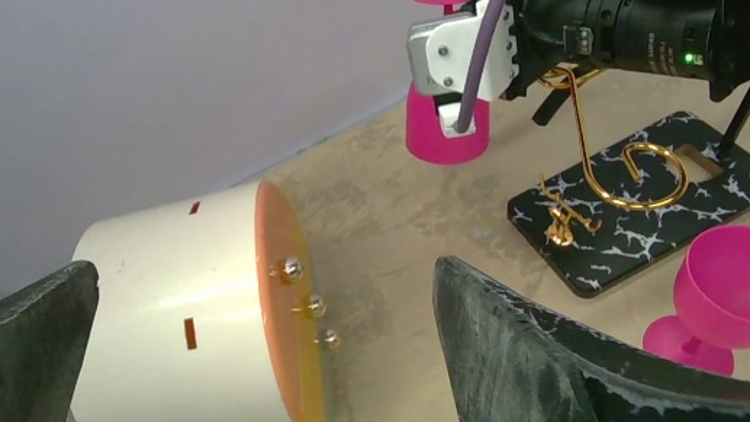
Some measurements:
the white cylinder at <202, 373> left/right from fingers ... Left 58mm
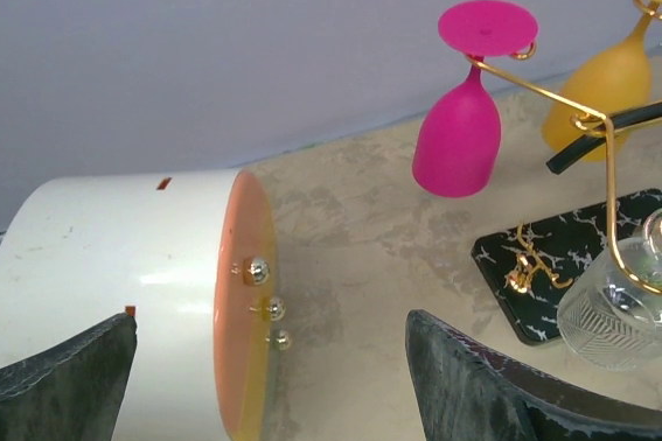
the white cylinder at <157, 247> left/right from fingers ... Left 83mm
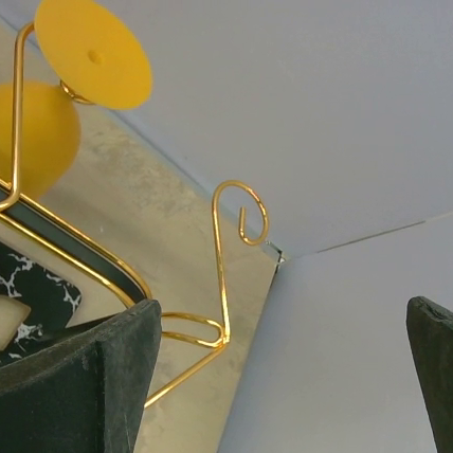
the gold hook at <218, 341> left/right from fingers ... Left 41mm
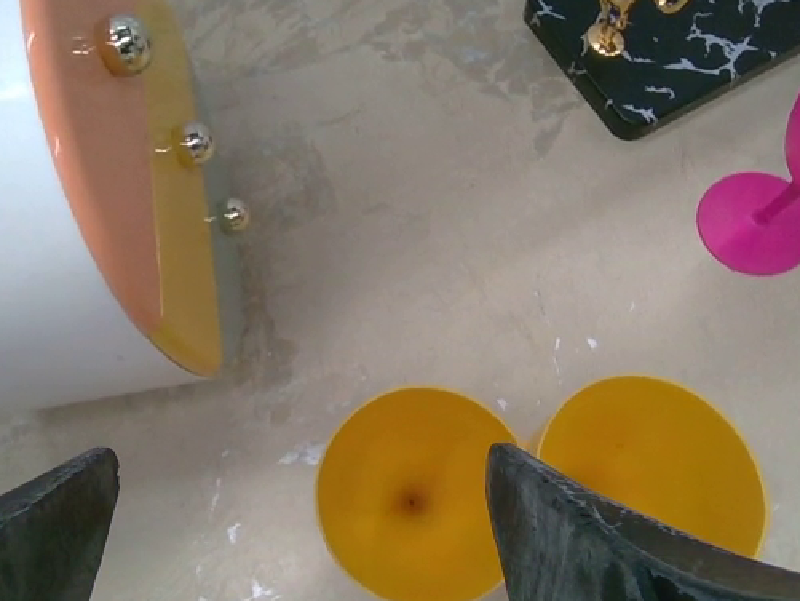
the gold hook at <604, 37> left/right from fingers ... Right 202mm
